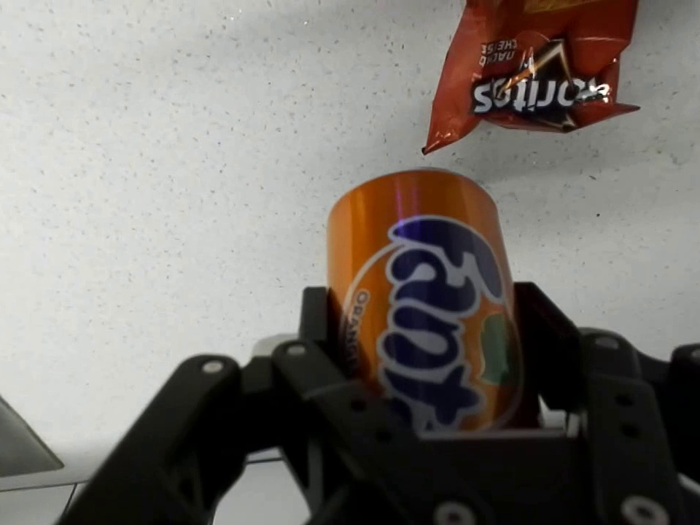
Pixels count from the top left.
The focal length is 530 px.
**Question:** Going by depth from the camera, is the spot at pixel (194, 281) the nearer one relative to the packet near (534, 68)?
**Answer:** Nope

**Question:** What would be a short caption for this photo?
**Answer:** Gripper holding a Fanta can near Doritos

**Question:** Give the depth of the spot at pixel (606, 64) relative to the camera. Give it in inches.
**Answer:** Around 12 inches

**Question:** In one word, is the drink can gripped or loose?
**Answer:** Gripped

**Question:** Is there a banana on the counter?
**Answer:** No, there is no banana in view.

